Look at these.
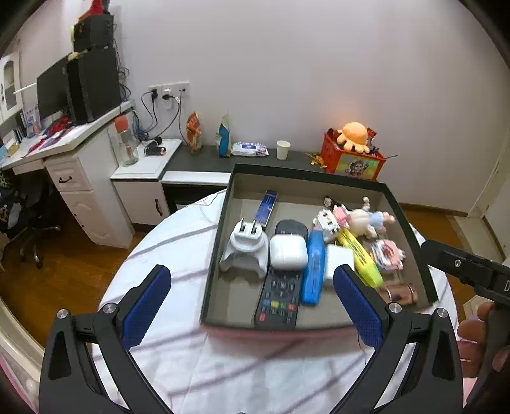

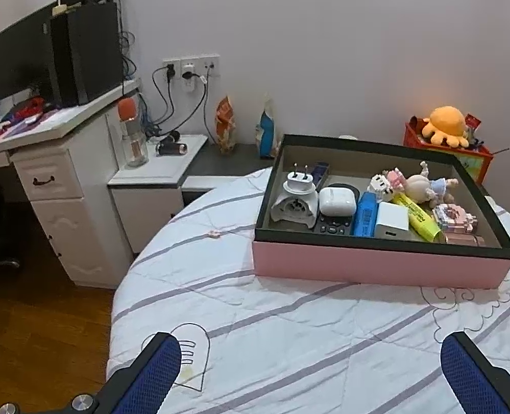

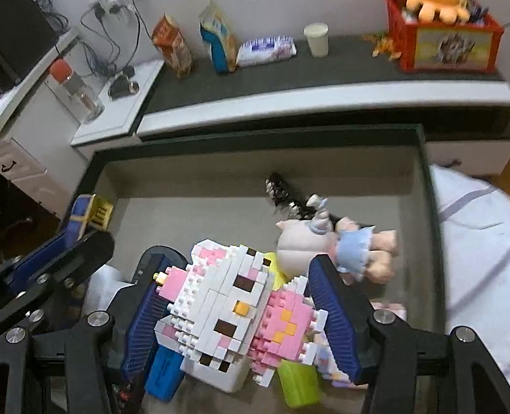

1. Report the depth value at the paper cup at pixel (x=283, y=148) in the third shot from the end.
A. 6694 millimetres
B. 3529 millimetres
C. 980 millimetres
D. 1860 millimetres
C
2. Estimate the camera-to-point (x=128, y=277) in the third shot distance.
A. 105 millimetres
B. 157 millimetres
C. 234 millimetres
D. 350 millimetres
C
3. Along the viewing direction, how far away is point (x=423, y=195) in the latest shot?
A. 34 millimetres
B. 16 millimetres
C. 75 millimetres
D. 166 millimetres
D
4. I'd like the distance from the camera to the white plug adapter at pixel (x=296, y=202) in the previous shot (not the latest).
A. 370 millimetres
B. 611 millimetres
A
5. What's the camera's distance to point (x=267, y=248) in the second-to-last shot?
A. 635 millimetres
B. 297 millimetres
B
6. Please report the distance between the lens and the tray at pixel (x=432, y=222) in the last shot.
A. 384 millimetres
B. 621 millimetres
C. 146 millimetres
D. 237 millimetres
C
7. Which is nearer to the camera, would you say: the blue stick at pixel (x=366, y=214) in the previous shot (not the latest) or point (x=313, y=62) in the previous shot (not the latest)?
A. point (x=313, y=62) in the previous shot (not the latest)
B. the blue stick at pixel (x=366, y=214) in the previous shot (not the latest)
B
